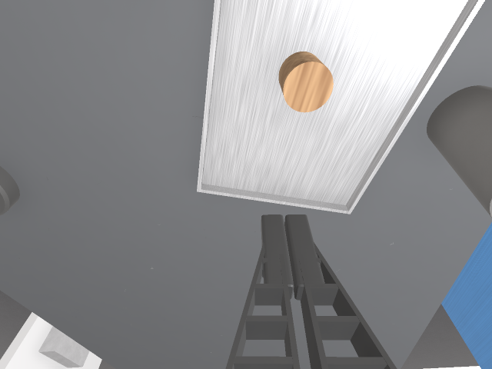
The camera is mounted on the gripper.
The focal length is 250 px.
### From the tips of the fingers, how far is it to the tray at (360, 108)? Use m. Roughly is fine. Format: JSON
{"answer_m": 0.17}

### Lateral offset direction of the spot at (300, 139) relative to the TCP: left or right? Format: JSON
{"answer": "right"}

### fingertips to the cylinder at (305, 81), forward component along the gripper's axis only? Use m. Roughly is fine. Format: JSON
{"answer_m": 0.11}

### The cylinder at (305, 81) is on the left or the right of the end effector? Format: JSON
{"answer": "right"}

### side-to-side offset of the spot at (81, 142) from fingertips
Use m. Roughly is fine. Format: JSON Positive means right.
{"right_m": -0.20}

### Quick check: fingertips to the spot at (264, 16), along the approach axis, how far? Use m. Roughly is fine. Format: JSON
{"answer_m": 0.15}

